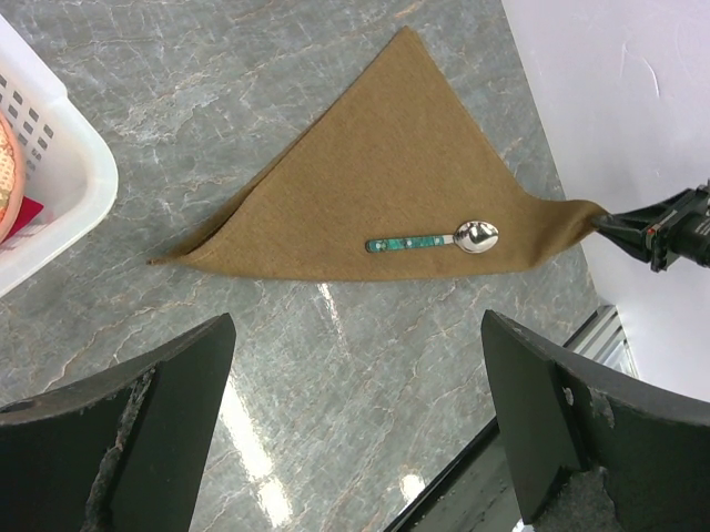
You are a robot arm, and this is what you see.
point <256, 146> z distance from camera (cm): 41.4
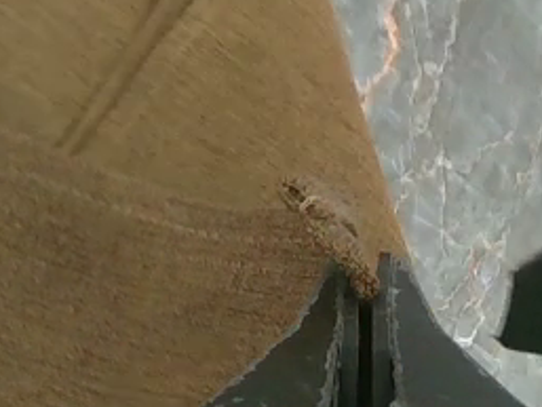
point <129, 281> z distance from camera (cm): 24.5
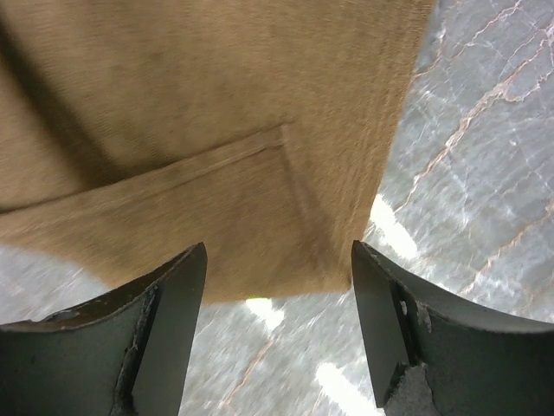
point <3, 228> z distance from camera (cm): 16.6
